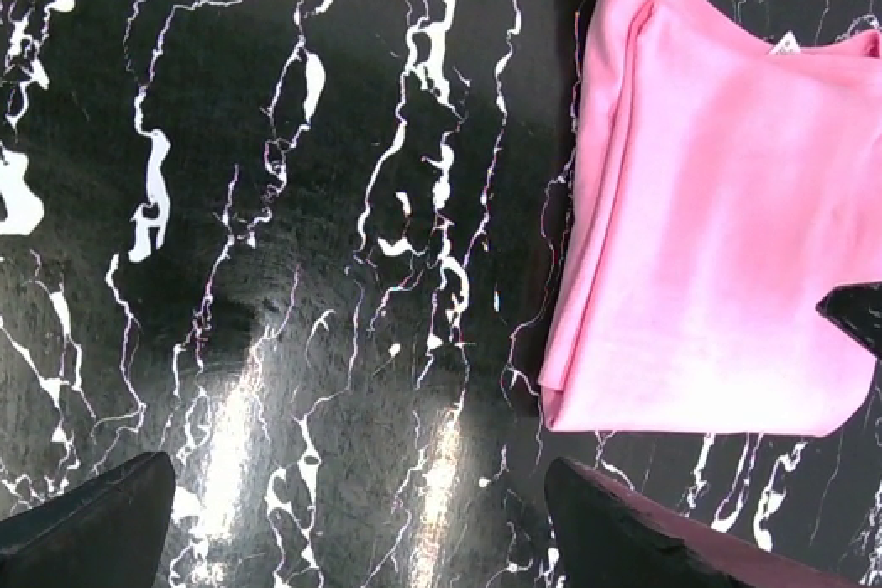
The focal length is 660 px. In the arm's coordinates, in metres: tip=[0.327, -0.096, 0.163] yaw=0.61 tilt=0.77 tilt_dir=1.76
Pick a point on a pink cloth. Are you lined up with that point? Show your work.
Pink cloth: at (738, 167)
Spot straight below the gripper: (233, 377)
Error right in the picture ≈ 0.250 m
Error up in the picture ≈ 0.102 m
Picture right, in the arm's axes = (cos(yaw), sin(yaw)) = (cos(0.61), sin(0.61)) = (0.820, 0.573)
Picture up, in the arm's axes = (-sin(yaw), cos(yaw)) = (-0.573, 0.820)
Move = error right · picture right + error up · picture up = 0.250 · (0.820, 0.573) + 0.102 · (-0.573, 0.820) = (0.147, 0.227) m
Target = tip + move = (0.327, -0.096) + (0.147, 0.227) = (0.474, 0.131) m
Length of the move = √(0.147² + 0.227²) = 0.270 m
Lined up (within 0.02 m)? 0.270 ≥ 0.02, so no
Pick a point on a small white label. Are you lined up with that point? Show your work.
Small white label: at (787, 47)
Spot straight below the gripper: (233, 377)
Error right in the picture ≈ 0.309 m
Error up in the picture ≈ 0.175 m
Picture right, in the arm's axes = (cos(yaw), sin(yaw)) = (cos(0.61), sin(0.61)) = (0.820, 0.573)
Picture up, in the arm's axes = (-sin(yaw), cos(yaw)) = (-0.573, 0.820)
Move = error right · picture right + error up · picture up = 0.309 · (0.820, 0.573) + 0.175 · (-0.573, 0.820) = (0.153, 0.321) m
Target = tip + move = (0.327, -0.096) + (0.153, 0.321) = (0.480, 0.225) m
Length of the move = √(0.153² + 0.321²) = 0.356 m
Lined up (within 0.02 m)? 0.356 ≥ 0.02, so no
